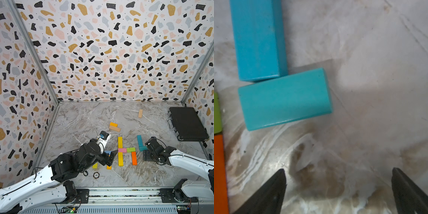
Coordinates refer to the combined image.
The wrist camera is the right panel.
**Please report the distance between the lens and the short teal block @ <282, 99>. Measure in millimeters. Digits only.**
85

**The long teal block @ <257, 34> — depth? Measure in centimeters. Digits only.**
8.3

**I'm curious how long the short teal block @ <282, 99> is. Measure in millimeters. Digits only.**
61

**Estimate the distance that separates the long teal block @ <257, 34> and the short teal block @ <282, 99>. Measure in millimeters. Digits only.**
43

